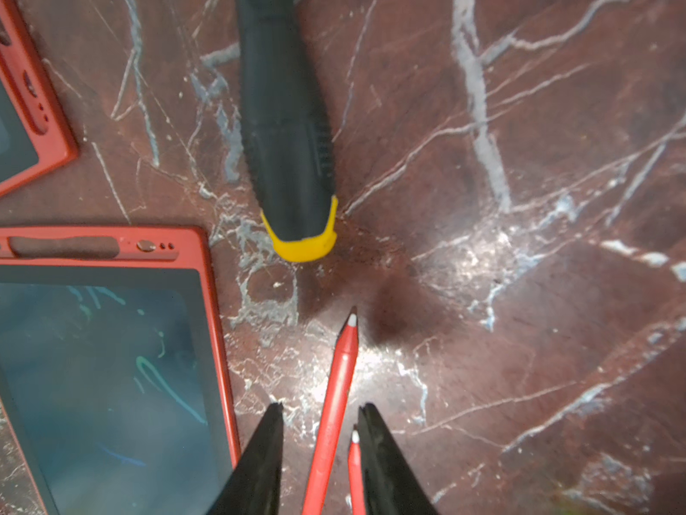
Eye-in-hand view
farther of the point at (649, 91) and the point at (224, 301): the point at (224, 301)
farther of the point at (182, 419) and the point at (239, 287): the point at (182, 419)
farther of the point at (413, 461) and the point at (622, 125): the point at (413, 461)
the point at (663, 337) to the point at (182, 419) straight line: 19.2 centimeters
